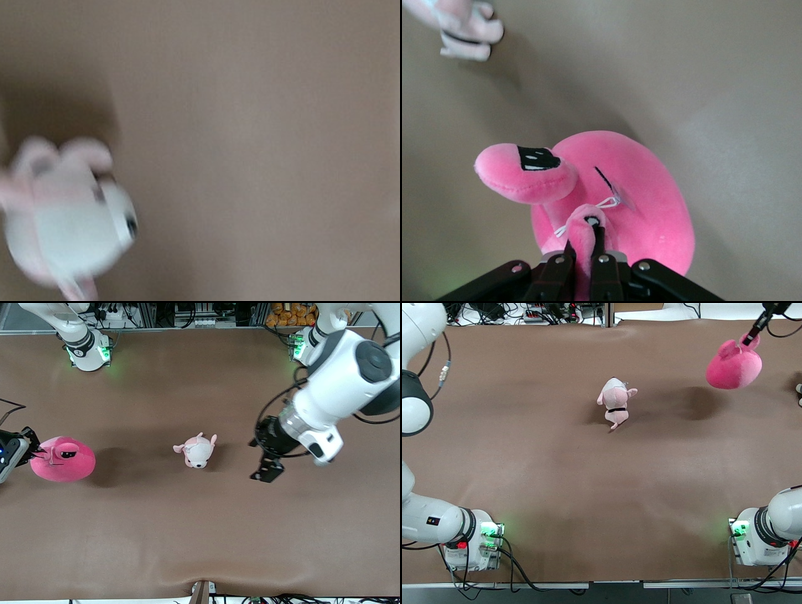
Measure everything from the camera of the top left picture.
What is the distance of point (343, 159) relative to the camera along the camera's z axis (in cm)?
55.6

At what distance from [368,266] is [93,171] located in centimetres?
40.2

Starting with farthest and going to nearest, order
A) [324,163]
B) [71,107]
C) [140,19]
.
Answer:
[324,163], [71,107], [140,19]

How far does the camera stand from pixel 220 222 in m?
0.589

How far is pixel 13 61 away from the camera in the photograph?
1.551ft

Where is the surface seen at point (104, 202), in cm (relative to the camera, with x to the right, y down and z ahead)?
(-8.2, 4.5, 42.9)

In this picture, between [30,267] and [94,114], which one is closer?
[30,267]

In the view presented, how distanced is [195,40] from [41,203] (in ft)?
0.670

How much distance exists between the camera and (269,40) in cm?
46.9

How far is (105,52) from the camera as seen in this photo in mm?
471

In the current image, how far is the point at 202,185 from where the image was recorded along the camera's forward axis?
1.850ft

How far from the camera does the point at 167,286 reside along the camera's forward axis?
25.20 inches

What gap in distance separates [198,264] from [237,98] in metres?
0.239

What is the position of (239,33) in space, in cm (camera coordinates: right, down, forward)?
(3.9, -11.4, 46.4)

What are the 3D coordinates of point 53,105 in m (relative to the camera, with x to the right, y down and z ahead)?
(-0.144, -0.044, 0.498)

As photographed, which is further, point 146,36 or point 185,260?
point 185,260

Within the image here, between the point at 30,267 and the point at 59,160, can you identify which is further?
the point at 59,160

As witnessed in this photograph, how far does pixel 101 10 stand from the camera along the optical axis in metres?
0.450

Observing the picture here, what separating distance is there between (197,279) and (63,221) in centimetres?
27.0

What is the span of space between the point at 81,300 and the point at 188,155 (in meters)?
0.185

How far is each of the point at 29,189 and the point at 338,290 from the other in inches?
17.79

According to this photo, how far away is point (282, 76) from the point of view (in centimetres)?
49.0

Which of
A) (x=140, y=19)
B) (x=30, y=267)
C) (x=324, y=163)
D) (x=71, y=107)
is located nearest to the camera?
(x=30, y=267)
